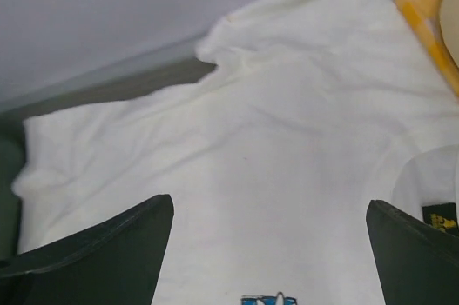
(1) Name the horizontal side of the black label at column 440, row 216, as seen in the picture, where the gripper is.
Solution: left
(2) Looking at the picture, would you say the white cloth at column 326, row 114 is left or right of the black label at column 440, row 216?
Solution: left
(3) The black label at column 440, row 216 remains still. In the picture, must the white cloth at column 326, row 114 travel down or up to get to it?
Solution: down
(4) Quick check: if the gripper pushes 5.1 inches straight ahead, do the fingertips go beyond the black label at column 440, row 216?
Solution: yes
